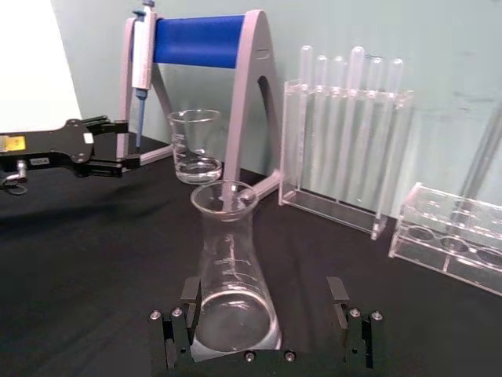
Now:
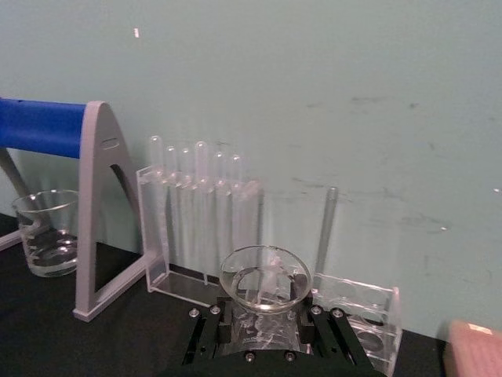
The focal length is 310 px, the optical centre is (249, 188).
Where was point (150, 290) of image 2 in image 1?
[281, 203]
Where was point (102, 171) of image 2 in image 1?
[253, 81]
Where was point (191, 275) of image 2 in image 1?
[319, 193]
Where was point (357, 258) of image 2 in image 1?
out of view
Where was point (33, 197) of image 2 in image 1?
[181, 114]
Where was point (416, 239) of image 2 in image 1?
out of view
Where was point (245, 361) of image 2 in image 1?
on the gripper
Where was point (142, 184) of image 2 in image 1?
[288, 96]
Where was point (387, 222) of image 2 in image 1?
out of view
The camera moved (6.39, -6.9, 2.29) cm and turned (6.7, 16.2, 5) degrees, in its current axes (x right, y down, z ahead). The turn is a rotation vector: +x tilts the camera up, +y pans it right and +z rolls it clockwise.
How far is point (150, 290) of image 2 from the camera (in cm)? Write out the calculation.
Same point in image 1: (281, 203)
Lens distortion: small
Without the rotation = (281, 203) rotated by (-6.7, -16.2, -5) degrees = (195, 241)
Shift in y = 241 - 290 = -49 px
Pixels from centre = 241 - 188 = 53 px
Depth = (focal length * move down - pixels from centre * move ahead) / shift = (310 * (-6.9) - 53 * 2.29) / (-49) = (-2139 - 121.37) / (-49) = -2260.37 / (-49) = 46.1 cm
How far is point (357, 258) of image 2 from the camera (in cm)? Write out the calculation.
Same point in image 1: out of view, so can't triangulate
Estimated depth: about 39.4 cm
